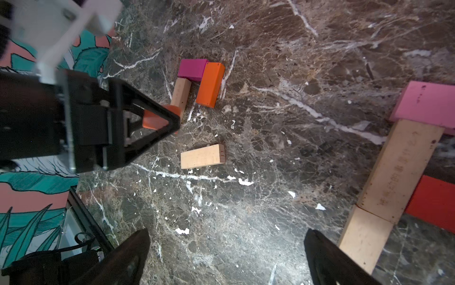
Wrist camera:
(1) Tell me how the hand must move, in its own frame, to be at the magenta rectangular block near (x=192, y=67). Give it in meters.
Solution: 0.058 m left, then 0.078 m up, then 0.228 m forward
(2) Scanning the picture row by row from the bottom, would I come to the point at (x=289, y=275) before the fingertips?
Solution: yes
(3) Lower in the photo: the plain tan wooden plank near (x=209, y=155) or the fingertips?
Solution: the fingertips
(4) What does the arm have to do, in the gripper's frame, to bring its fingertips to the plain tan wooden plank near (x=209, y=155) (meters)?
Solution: 0.024 m left, then 0.025 m down, then 0.135 m forward
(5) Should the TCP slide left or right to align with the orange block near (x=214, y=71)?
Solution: left
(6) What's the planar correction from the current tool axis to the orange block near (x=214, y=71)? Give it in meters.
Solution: 0.019 m left, then 0.074 m up
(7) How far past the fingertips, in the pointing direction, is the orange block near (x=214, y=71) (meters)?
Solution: 0.197 m
